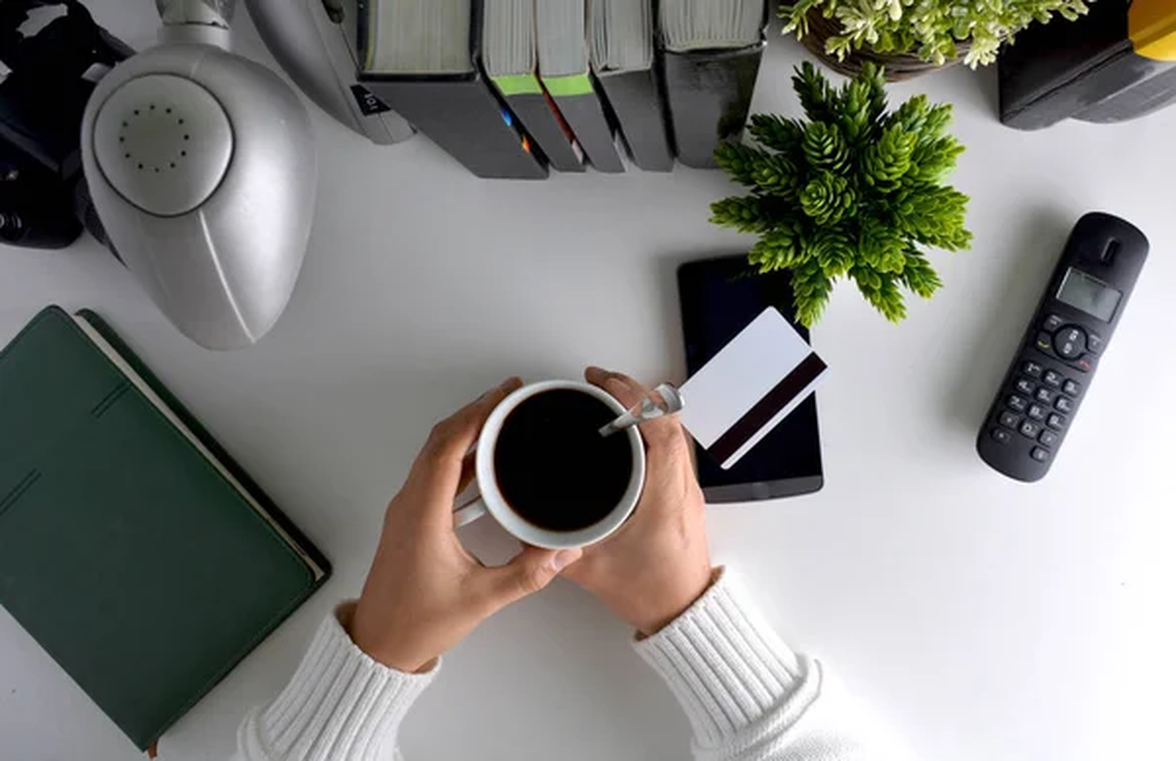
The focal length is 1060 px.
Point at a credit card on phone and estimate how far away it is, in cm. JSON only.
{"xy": [749, 387], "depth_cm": 61.8}
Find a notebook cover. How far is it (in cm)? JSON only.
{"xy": [208, 440], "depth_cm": 64.7}
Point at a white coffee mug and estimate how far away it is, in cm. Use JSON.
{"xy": [502, 507], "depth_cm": 50.7}
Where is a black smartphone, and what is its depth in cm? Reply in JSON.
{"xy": [706, 336], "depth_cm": 63.5}
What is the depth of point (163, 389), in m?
0.650
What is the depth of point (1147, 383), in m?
0.629
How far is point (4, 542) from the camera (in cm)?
63.8
